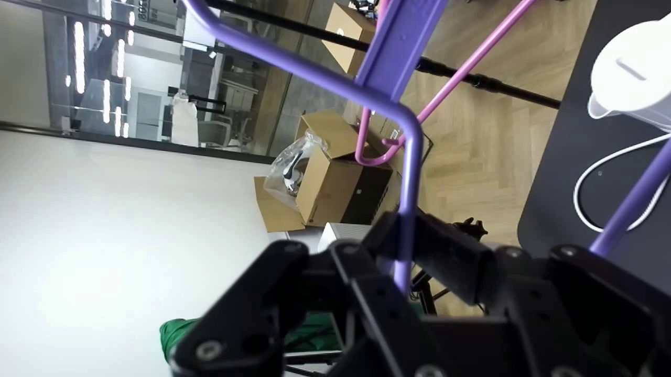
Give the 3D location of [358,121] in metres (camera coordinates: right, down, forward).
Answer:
(0.191, -0.628, 3.454)

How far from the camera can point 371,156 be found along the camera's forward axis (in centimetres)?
293.1

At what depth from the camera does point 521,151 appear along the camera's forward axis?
5.955ft

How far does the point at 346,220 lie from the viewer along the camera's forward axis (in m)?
3.020

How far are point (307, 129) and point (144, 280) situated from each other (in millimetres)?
1577

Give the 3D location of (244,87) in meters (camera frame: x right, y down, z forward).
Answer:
(-1.047, -1.172, 4.336)

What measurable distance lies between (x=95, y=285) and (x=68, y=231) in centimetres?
55.9

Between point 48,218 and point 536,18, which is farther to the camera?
point 48,218

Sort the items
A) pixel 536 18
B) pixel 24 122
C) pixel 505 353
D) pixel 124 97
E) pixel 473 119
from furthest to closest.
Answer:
pixel 124 97, pixel 24 122, pixel 473 119, pixel 536 18, pixel 505 353

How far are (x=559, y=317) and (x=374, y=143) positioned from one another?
3.072 meters

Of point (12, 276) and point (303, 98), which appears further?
point (303, 98)

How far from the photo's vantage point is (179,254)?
2684mm

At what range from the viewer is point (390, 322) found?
86 millimetres

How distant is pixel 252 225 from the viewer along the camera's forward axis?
10.201 ft

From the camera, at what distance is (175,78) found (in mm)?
4029

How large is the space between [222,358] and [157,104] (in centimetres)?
443.9

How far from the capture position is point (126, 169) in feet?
10.979

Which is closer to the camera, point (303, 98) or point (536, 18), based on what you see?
point (536, 18)

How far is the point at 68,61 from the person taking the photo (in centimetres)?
346.0

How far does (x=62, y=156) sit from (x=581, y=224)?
12.551ft

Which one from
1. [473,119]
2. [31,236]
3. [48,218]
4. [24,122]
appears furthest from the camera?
[24,122]

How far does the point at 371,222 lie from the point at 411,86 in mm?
1088

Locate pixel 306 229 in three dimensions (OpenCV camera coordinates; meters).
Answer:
(-0.246, 0.312, 3.095)
